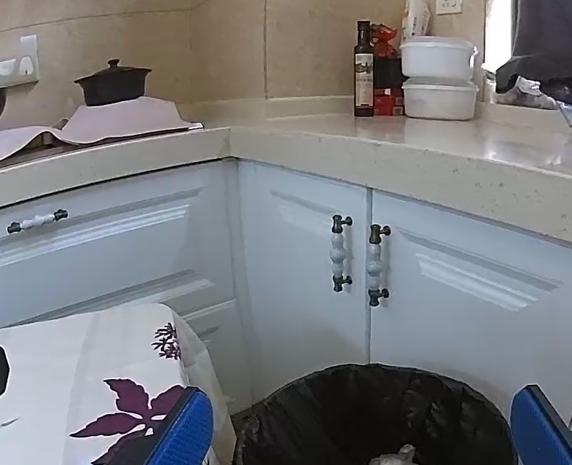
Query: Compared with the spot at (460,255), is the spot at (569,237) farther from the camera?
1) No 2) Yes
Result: 1
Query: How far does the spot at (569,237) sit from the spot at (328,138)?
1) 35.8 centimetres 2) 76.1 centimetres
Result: 1
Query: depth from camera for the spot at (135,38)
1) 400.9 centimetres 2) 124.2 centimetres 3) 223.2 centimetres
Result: 2
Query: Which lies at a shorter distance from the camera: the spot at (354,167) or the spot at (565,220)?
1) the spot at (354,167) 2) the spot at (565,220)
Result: 2
